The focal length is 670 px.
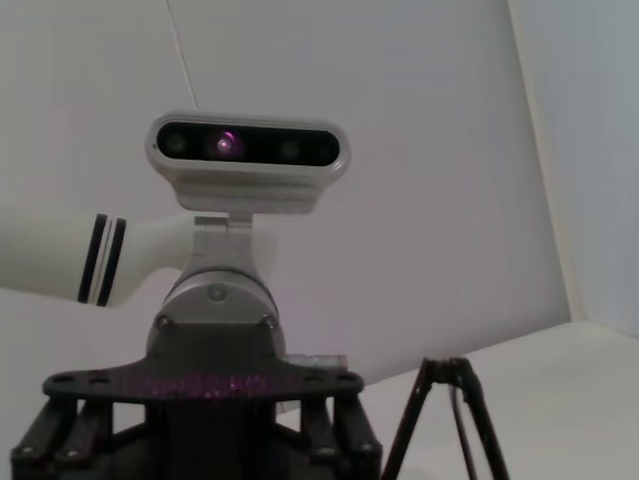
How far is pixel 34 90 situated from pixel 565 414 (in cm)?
57.3

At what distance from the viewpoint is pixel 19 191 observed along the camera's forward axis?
0.668 m

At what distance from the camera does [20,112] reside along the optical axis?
0.655 meters

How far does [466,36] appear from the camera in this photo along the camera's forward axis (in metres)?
0.732

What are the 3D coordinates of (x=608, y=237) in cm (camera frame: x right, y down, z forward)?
(30.0, -0.2, 70.4)

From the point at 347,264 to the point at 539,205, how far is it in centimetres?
23.4

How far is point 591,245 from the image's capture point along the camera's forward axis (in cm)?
73.2

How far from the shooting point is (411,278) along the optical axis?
0.759m

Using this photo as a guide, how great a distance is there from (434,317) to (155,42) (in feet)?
1.385

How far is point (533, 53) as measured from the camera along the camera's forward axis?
0.737 m

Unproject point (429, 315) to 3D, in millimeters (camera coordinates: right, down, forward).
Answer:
(125, 86, 769)

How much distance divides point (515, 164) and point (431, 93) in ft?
0.420

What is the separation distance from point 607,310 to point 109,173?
0.551 metres

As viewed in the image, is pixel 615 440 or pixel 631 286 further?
pixel 631 286

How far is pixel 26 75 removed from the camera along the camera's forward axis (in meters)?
0.650

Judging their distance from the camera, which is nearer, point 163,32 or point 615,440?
point 615,440

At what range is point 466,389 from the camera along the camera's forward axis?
66.9 centimetres

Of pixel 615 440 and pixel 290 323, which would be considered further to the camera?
pixel 290 323

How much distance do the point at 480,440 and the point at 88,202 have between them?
0.437 metres

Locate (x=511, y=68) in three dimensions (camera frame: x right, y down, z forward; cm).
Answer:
(21.2, -19.0, 74.7)

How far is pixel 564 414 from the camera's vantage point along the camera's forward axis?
584 mm
